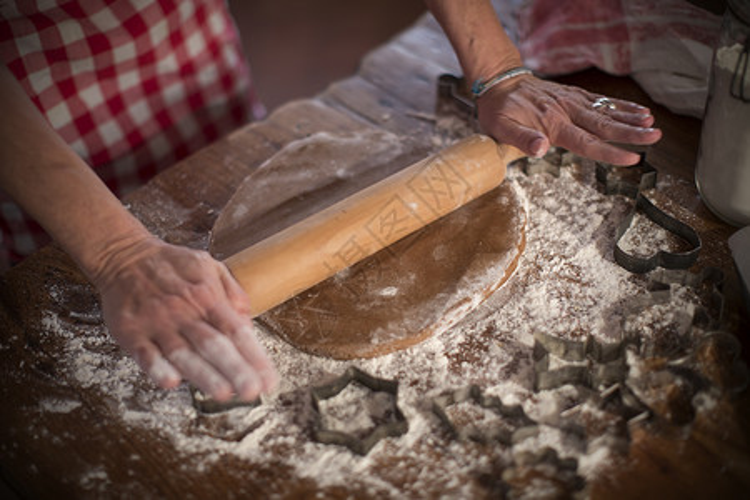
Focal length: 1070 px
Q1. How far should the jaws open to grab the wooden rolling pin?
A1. around 4.9 cm

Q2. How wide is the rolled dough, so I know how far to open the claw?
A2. around 24.9 cm

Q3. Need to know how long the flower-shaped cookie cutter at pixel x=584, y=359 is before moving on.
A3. around 7.4 cm

